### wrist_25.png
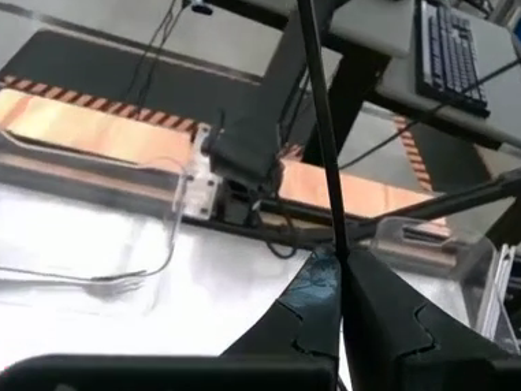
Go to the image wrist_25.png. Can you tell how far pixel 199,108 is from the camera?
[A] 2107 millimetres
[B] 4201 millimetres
[A]
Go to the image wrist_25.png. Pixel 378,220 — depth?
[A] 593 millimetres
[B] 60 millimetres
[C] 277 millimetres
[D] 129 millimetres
[A]
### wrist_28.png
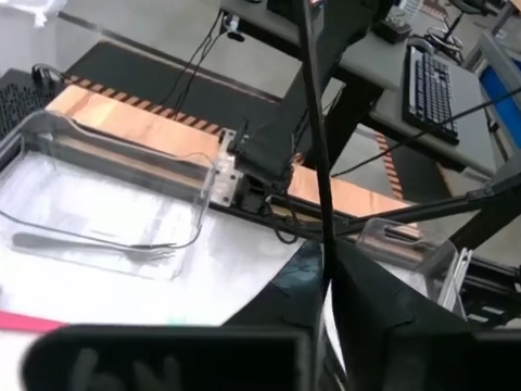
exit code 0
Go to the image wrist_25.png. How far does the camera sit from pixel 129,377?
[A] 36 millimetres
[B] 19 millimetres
[A]
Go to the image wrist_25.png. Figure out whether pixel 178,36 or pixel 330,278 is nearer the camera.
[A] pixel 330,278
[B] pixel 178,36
[A]
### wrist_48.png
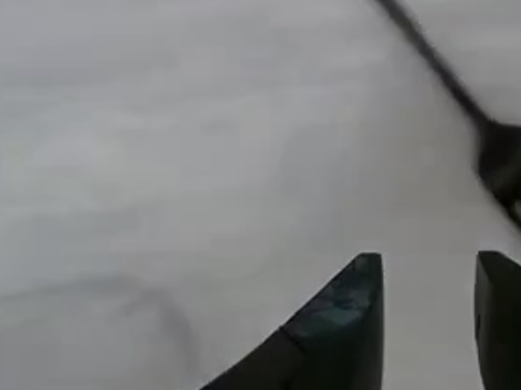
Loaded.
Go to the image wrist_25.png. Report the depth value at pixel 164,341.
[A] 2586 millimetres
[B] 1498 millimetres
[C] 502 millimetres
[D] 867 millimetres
[C]
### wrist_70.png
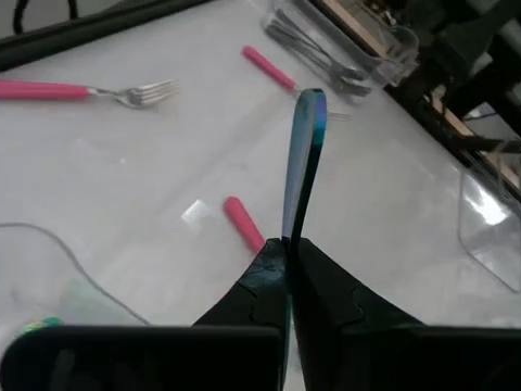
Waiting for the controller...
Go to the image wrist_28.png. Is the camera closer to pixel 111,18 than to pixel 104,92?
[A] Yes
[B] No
[B]
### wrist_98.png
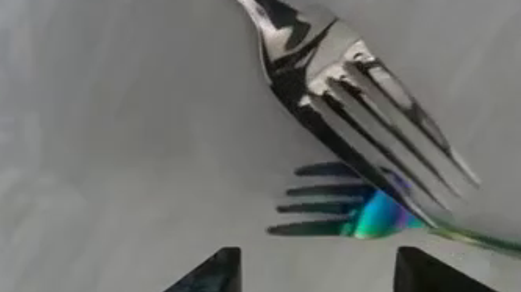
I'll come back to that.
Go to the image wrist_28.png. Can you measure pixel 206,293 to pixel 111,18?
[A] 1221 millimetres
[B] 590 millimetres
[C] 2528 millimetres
[C]
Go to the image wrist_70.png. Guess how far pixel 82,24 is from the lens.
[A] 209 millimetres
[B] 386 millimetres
[B]
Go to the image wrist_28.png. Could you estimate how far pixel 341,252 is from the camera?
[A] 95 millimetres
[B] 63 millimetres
[A]
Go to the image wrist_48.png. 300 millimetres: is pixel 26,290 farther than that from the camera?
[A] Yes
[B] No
[B]
